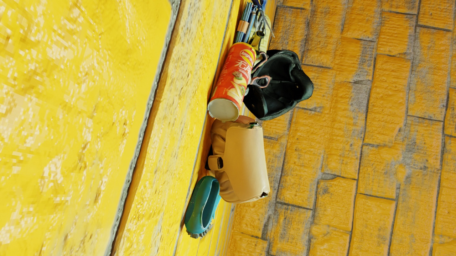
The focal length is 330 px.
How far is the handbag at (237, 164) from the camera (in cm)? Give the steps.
Edge pixels: (240, 115), (239, 203)
Real size parallel to the image plane ≈ 20.1 cm
Apparent size = √((240 − 239)² + (203 − 115)²) = 88 px
Depth = focal length × real size ÷ apparent size = 330 × 20.1 ÷ 88 = 75.4 cm
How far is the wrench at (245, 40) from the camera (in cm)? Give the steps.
Edge pixels: (252, 6), (244, 95)
Real size parallel to the image plane ≈ 26.6 cm
Apparent size = √((252 − 244)² + (95 − 6)²) = 89 px
Depth = focal length × real size ÷ apparent size = 330 × 26.6 ÷ 89 = 98.6 cm
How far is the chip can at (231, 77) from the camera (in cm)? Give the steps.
Edge pixels: (246, 42), (220, 120)
Real size parallel to the image plane ≈ 18.7 cm
Apparent size = √((246 − 220)² + (120 − 42)²) = 82 px
Depth = focal length × real size ÷ apparent size = 330 × 18.7 ÷ 82 = 75.3 cm
